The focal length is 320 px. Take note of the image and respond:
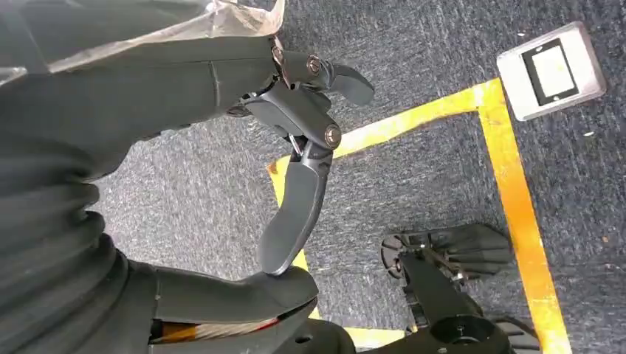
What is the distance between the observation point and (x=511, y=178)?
53.7 centimetres

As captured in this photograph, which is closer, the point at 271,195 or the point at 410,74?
the point at 410,74

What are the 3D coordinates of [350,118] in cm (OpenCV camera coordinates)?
(8.2, -13.1, 69.5)

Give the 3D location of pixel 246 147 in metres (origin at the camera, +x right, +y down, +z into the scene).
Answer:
(-0.184, -0.089, 0.894)

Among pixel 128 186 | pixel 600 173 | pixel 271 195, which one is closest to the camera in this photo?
pixel 600 173

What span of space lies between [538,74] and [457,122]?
5.41 inches

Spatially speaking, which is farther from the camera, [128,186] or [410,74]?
[128,186]

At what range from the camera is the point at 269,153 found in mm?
849

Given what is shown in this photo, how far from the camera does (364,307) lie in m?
0.707

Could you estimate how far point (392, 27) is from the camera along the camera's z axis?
630 mm

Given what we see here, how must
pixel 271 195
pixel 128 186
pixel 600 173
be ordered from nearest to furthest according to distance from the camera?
pixel 600 173 < pixel 271 195 < pixel 128 186

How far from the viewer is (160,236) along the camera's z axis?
1.152 m

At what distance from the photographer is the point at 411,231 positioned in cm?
63.7

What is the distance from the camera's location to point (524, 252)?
0.534 metres

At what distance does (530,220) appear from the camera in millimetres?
527

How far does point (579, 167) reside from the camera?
0.488 metres

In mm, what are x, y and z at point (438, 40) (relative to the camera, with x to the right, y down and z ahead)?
(231, -255, 585)

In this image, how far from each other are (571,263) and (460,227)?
16.7 cm

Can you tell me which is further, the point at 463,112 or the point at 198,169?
the point at 198,169

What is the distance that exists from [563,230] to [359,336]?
457mm

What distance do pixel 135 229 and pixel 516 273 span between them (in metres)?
1.250

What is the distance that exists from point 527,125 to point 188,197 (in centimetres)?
93.6

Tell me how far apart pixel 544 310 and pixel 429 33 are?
522mm
